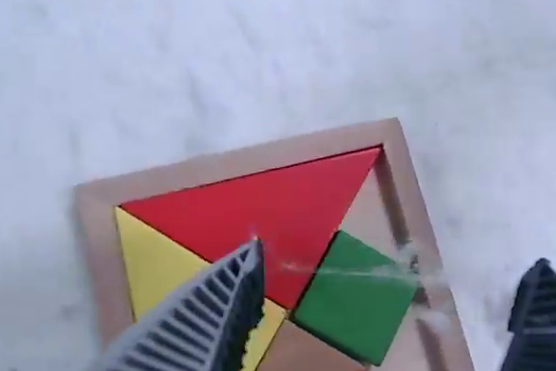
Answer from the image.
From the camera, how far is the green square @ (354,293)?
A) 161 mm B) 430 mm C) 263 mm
A
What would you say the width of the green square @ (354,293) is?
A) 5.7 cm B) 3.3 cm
B
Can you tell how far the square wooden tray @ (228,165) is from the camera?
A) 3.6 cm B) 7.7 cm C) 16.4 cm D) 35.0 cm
C
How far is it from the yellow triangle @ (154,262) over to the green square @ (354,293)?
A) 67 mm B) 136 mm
A
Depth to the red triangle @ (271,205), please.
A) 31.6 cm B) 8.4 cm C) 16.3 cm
C
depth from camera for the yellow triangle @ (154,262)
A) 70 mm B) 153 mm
B
